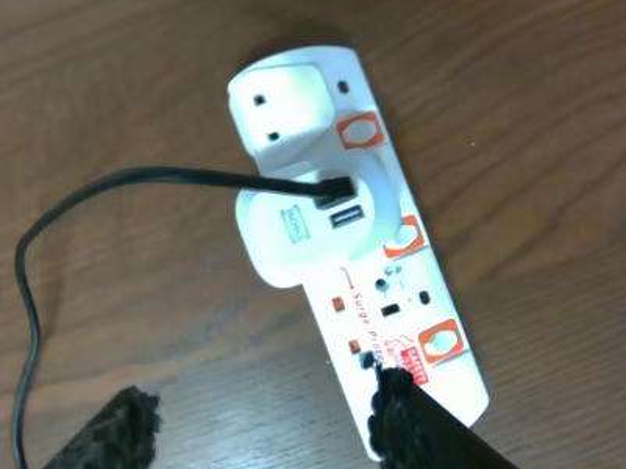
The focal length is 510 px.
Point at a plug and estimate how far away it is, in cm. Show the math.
Location: (303, 233)
Opposite edges: (246, 245), (390, 184)
Size in the image = sqrt((390 - 246)^2 + (245 - 184)^2) = 156 px
Physical size ≈ 6.6 cm
Distance = focal length * physical size / size in the image = 510 * 6.6 / 156 = 21.6 cm
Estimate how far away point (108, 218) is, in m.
0.289
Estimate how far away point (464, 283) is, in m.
0.264
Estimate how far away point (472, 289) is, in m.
0.263
